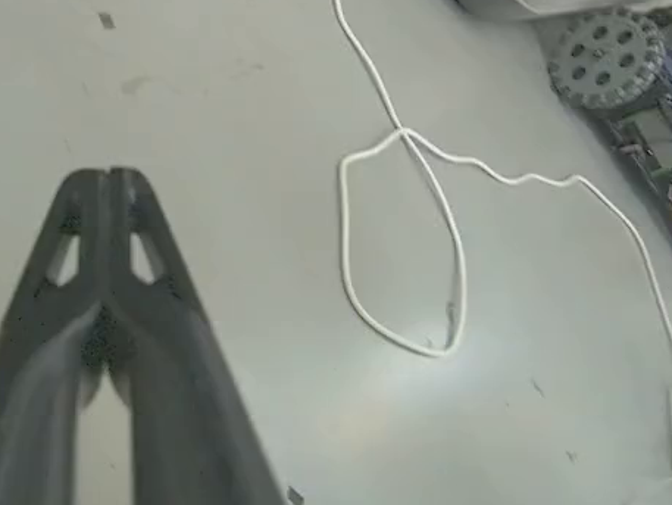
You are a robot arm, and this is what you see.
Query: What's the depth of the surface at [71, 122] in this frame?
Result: 65.6 cm
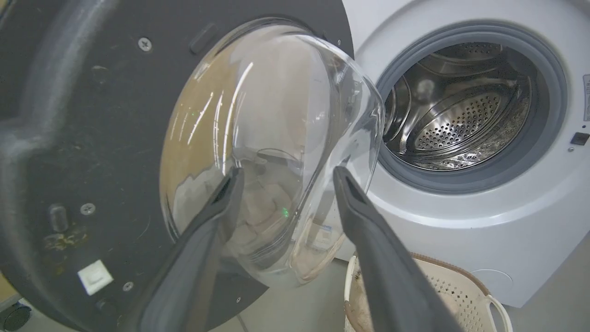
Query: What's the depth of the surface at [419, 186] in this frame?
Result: 52.2 cm
